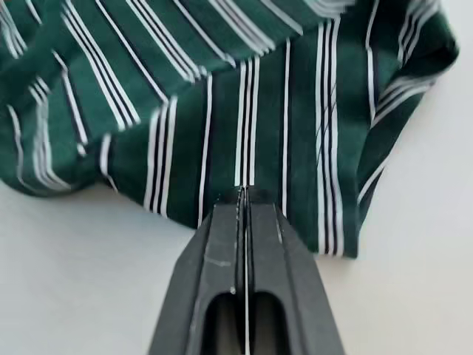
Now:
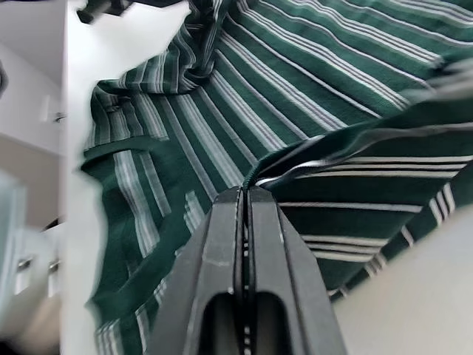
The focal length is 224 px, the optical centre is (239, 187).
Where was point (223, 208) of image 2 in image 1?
on the gripper
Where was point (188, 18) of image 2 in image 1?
out of view
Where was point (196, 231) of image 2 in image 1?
on the gripper
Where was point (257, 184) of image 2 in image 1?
on the gripper
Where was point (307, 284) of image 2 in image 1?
on the gripper
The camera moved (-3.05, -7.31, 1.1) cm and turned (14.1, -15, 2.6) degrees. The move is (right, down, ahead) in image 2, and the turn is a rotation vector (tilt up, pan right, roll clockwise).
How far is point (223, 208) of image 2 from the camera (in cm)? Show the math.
Same point in image 1: it moves with the camera, so can't triangulate
Estimated depth ≈ 7.5 cm
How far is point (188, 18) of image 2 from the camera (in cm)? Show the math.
Same point in image 1: out of view, so can't triangulate
Estimated depth ≈ 28.3 cm
